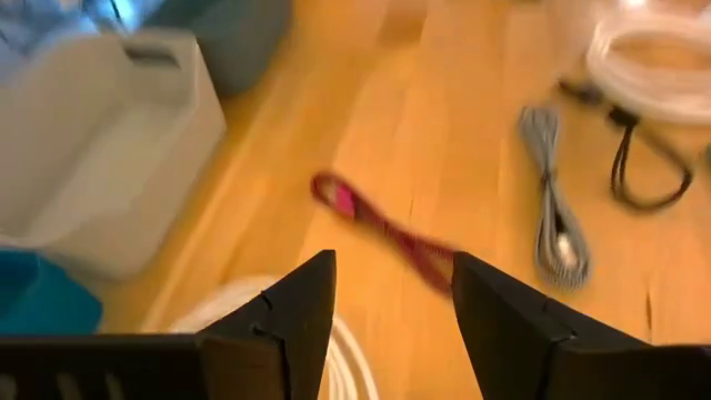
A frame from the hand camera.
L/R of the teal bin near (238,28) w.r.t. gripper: left
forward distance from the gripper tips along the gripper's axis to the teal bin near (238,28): 24.6 cm
